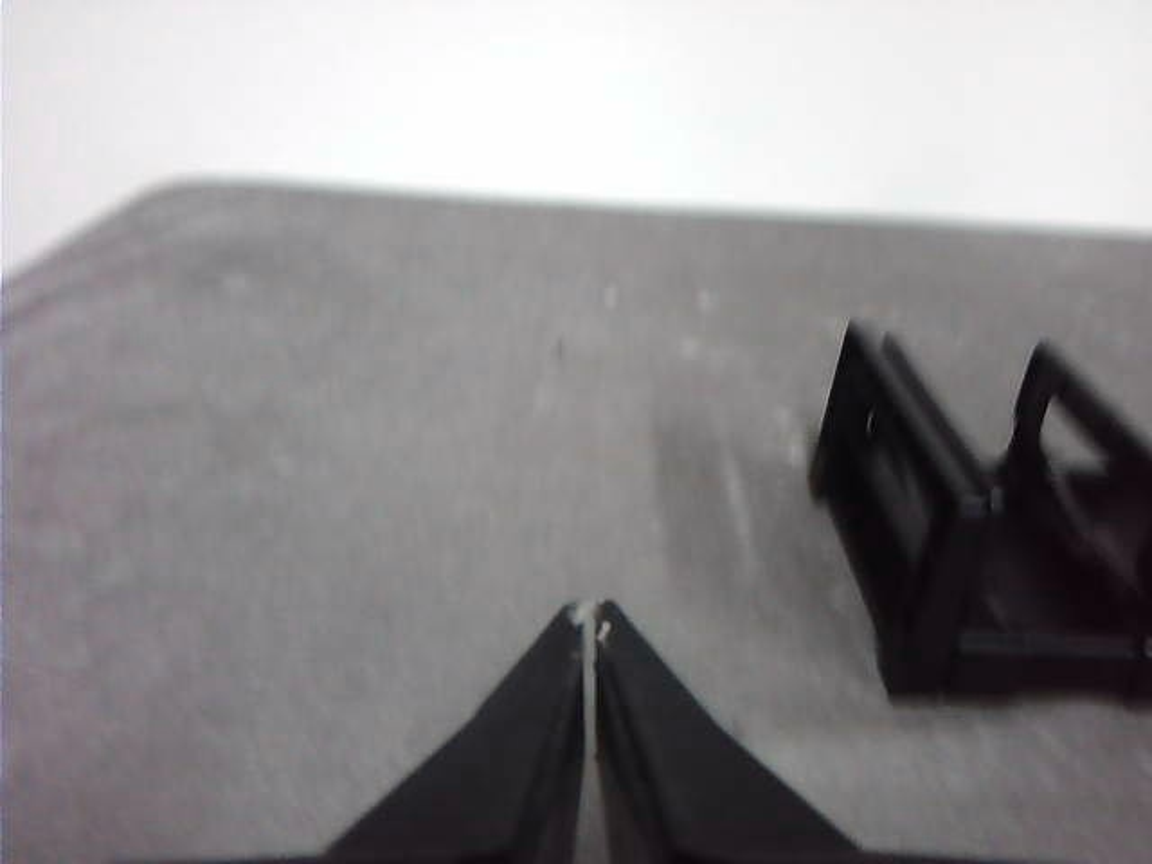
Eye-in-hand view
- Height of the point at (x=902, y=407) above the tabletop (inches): 3
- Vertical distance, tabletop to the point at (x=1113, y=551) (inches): 1
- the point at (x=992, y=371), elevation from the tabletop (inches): 0
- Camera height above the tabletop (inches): 8
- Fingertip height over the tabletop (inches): 5
